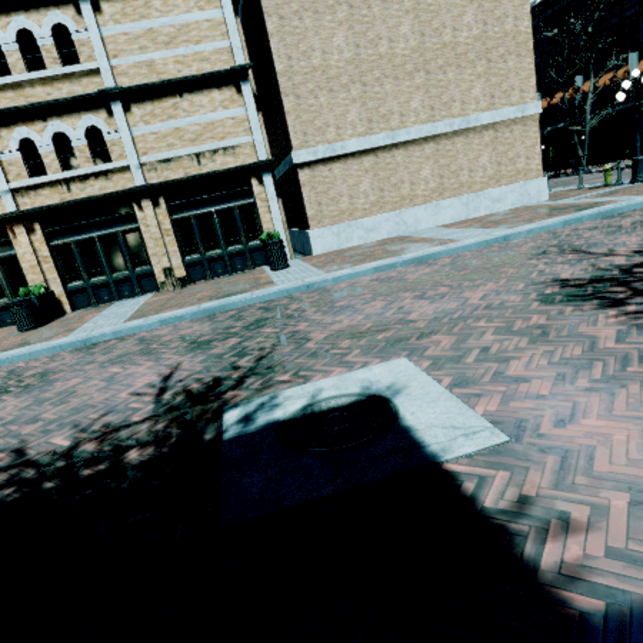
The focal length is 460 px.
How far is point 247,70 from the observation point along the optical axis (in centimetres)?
1466

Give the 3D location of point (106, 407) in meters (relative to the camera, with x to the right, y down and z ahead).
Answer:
(-2.65, 1.08, 5.63)

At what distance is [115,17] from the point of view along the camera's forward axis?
13.9 meters

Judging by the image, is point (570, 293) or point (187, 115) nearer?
point (570, 293)

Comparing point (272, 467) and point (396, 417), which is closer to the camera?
point (272, 467)

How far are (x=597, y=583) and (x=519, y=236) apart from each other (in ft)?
34.6

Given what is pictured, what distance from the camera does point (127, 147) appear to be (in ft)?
47.5

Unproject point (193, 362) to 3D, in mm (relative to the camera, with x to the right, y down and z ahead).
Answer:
(-1890, 621, 6772)

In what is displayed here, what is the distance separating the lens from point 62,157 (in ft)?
47.6

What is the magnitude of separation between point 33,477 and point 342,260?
10.2m

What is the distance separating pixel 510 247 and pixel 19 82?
48.0 ft

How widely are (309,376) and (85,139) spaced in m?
13.2

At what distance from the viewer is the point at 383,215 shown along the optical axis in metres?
16.6

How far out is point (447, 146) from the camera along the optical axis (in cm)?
1661

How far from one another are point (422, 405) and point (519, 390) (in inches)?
31.9

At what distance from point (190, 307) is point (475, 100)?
12695 mm

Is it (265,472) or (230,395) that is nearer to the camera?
(265,472)

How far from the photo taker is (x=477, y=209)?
17204mm

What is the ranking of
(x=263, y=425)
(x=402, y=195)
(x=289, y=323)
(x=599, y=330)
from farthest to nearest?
1. (x=402, y=195)
2. (x=289, y=323)
3. (x=599, y=330)
4. (x=263, y=425)

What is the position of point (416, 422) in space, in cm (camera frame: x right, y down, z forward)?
(77, 82, 365)

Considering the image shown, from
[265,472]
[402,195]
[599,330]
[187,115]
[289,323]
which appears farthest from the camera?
[402,195]

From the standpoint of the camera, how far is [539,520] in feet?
7.84

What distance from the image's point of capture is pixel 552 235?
35.1ft
